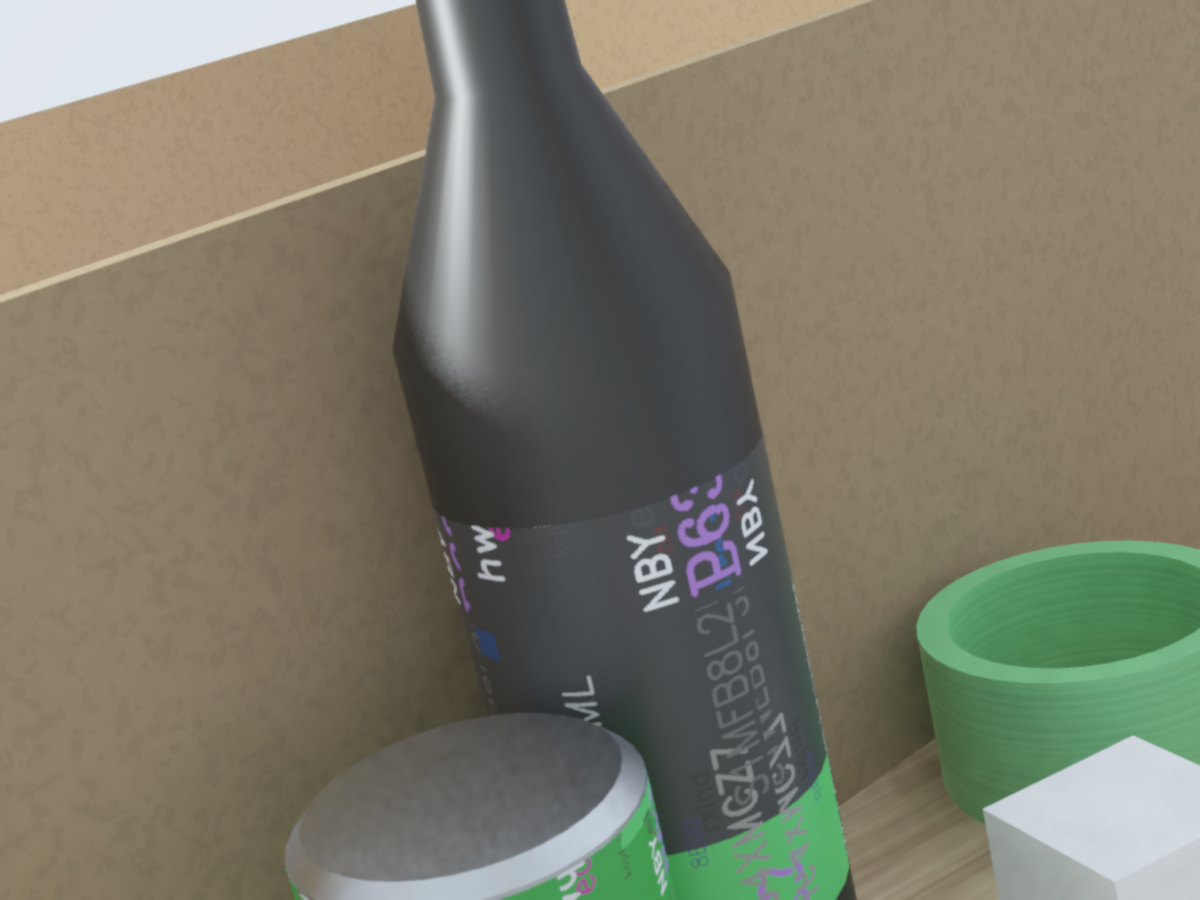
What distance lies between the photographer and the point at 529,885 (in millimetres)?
362

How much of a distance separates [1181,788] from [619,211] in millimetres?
190

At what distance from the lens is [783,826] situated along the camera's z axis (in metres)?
0.441

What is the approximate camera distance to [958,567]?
23.80 inches

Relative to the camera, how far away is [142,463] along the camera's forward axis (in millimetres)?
420

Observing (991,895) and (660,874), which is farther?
(991,895)

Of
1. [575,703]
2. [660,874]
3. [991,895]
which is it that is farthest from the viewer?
[991,895]

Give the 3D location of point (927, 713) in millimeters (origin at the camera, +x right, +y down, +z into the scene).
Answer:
(100, 80, 601)

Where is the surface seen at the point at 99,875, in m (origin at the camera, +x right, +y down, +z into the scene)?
(-0.107, 0.091, 0.422)

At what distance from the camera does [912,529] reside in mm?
589

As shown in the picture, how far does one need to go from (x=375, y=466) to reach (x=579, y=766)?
0.101 m

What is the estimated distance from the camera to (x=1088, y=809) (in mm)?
458

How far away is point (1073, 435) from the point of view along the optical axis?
637 mm

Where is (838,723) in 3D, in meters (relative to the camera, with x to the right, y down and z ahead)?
(0.069, 0.080, 0.575)

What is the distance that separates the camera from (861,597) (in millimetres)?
576

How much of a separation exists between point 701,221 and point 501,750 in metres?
0.173

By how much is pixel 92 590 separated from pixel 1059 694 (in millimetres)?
252

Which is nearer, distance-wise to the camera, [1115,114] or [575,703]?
[575,703]

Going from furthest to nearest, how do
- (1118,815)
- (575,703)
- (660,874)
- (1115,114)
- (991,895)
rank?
(1115,114)
(991,895)
(1118,815)
(575,703)
(660,874)

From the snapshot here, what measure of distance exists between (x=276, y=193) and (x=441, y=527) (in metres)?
0.483

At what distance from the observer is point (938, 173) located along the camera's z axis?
0.581 metres

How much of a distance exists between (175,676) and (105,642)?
19mm
